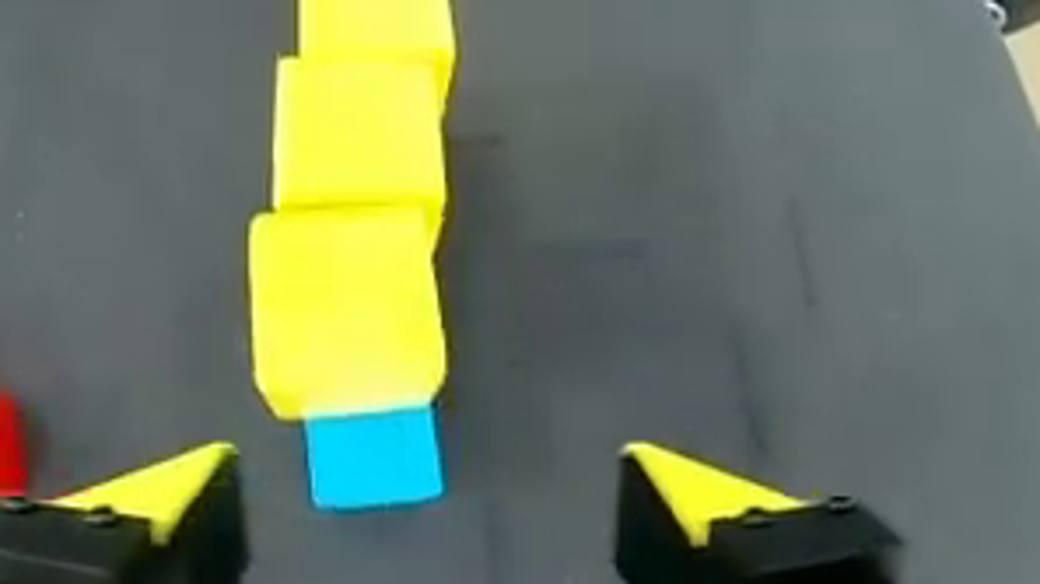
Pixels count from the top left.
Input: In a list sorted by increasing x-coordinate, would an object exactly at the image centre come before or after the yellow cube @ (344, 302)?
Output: after
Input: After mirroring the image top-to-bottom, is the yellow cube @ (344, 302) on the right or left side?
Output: left
